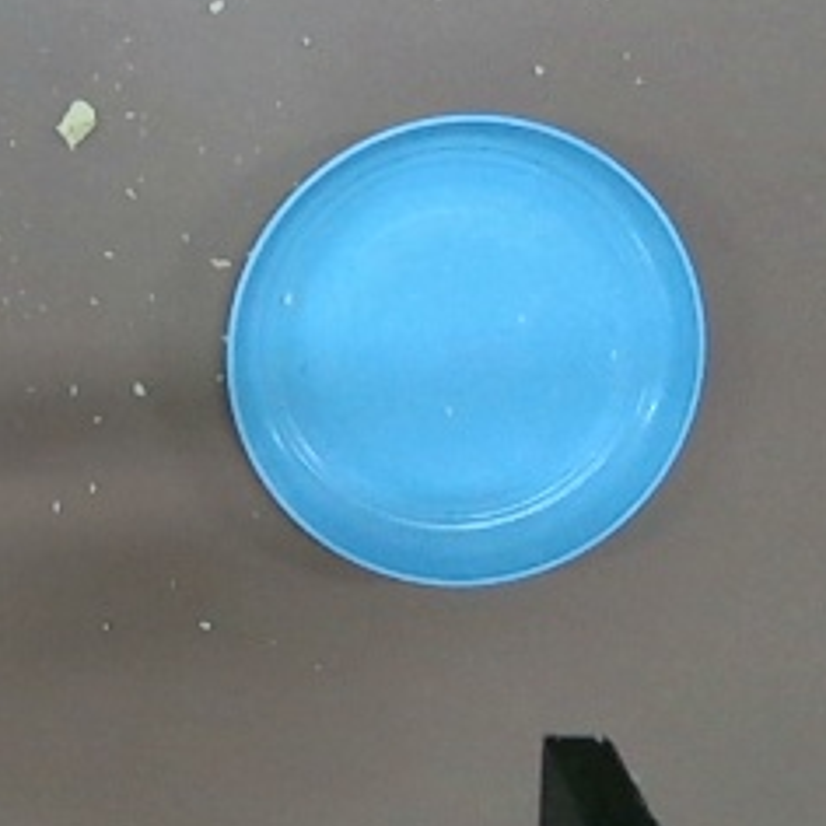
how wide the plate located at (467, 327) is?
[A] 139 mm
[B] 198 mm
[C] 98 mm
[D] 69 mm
[B]
